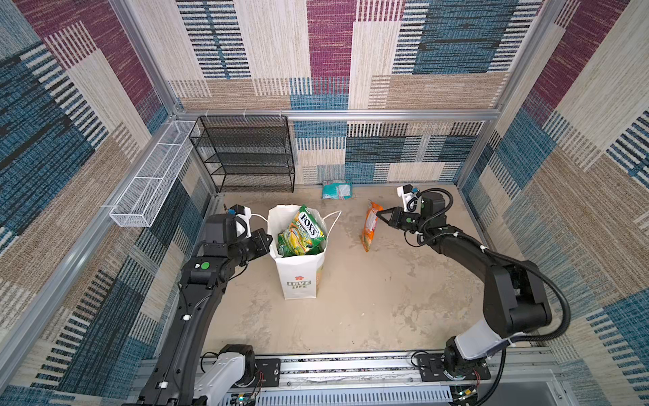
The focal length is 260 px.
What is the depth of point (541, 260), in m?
0.81
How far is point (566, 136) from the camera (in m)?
0.71
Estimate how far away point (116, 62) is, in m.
0.70
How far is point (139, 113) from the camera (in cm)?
78.6
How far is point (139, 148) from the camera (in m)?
0.78
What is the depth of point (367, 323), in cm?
84.4
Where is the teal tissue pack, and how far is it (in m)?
(329, 190), 1.187 m
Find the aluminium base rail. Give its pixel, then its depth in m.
(542, 382), 0.750 m
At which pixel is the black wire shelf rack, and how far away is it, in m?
(241, 153), 1.125 m
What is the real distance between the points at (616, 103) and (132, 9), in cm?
126.2
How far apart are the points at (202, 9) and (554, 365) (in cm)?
146.4
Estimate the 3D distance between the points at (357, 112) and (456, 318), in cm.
81.2
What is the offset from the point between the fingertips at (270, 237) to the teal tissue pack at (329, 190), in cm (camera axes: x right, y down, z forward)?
17.5, -17.2, 43.8
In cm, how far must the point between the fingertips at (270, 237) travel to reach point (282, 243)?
11.8
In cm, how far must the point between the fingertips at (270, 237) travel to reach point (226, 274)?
24.9
